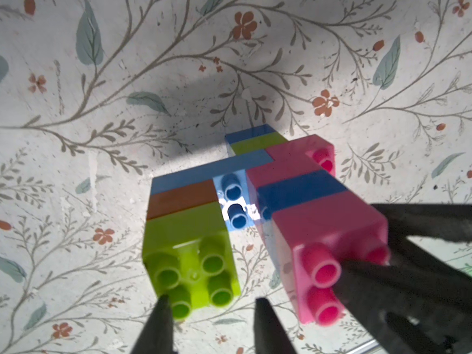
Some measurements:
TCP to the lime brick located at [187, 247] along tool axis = 1.0cm.
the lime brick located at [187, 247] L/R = Left.
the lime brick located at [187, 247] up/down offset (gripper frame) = 1.8cm up.
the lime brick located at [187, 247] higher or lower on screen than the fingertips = Higher.
